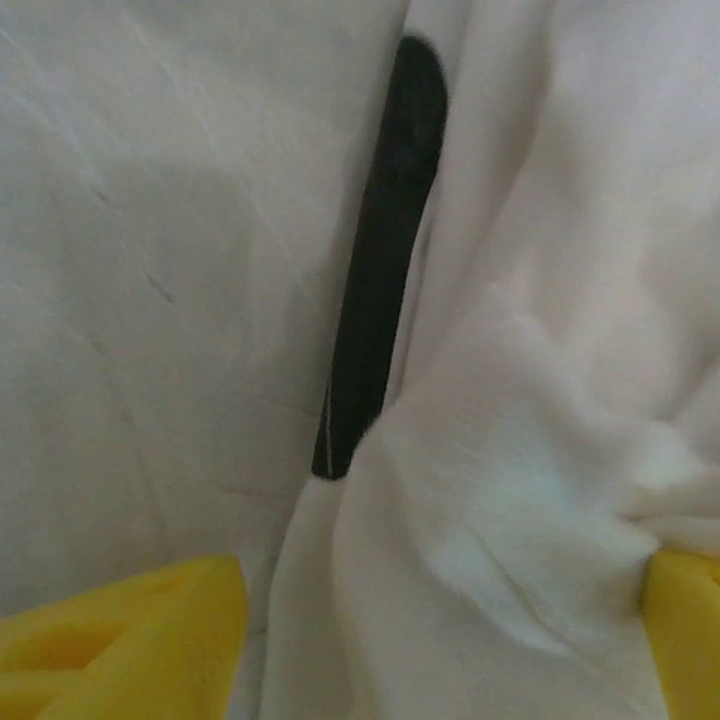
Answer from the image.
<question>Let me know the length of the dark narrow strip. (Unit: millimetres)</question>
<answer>75 mm</answer>
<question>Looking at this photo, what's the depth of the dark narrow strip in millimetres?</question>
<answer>98 mm</answer>
